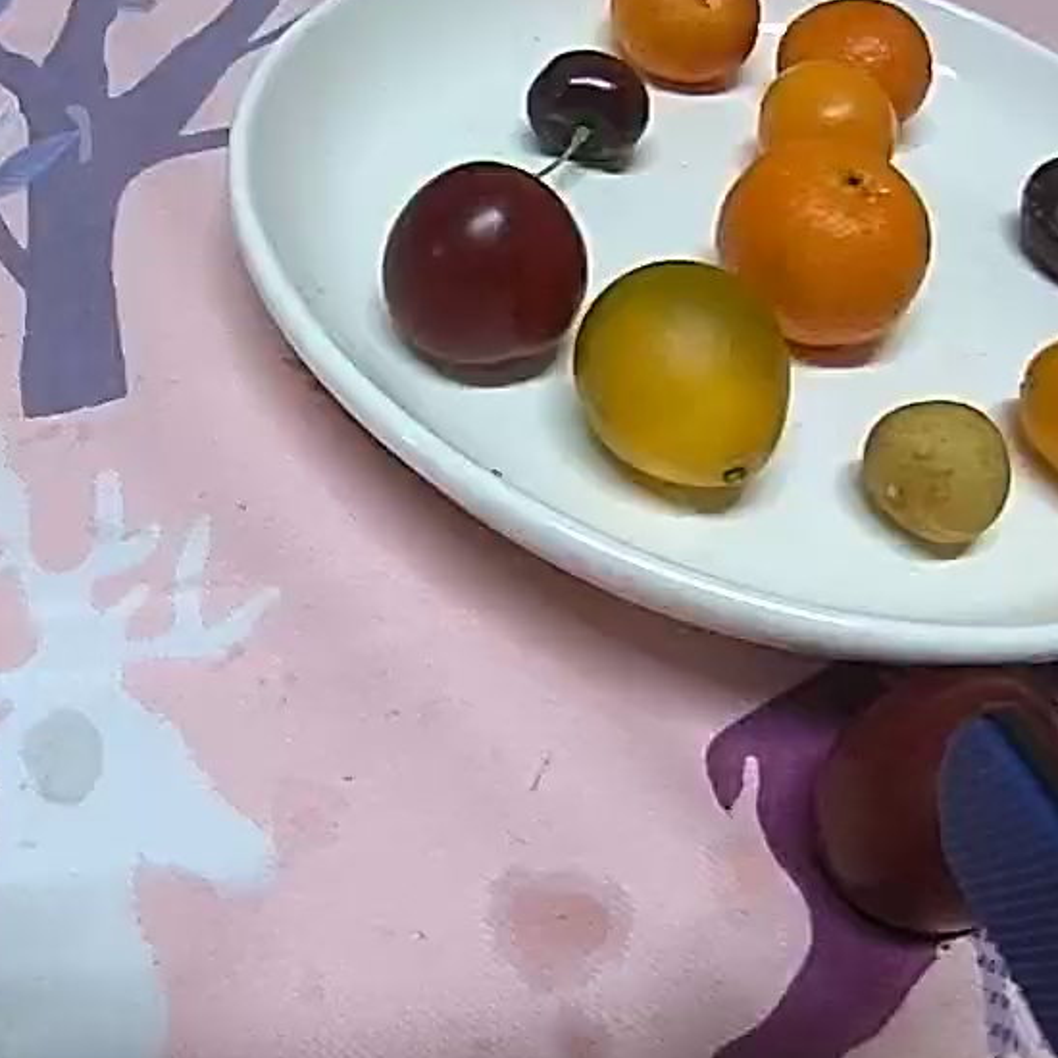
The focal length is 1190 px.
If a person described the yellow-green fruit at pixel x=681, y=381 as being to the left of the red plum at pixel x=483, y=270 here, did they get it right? no
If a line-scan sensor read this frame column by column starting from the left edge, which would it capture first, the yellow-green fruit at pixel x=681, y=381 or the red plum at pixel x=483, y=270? the red plum
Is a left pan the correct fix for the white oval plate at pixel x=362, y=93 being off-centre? yes
